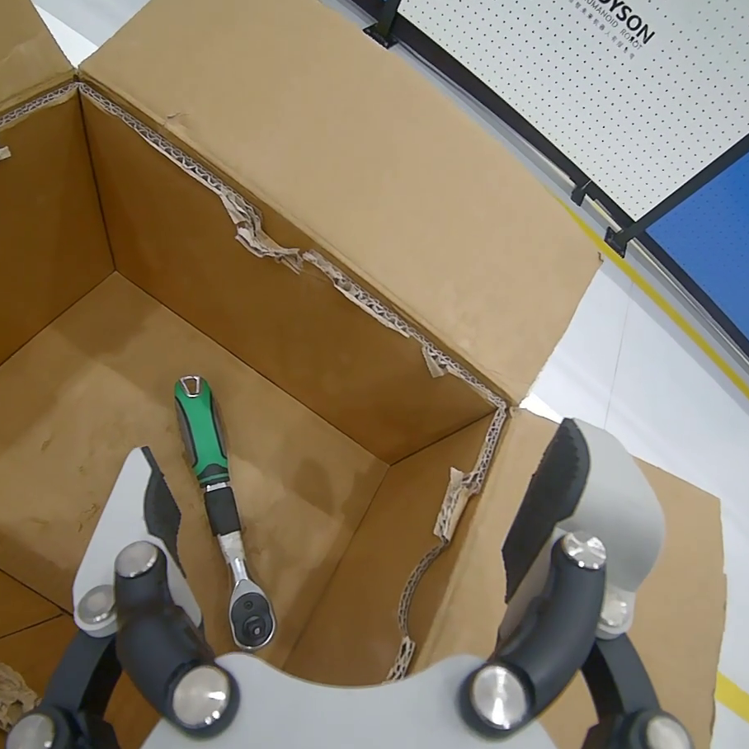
If someone viewed this photo upside down, would the green-handled ratchet look higher than the green handle to them? yes
Which side of the frame, left or right, is free of the green-handled ratchet? right
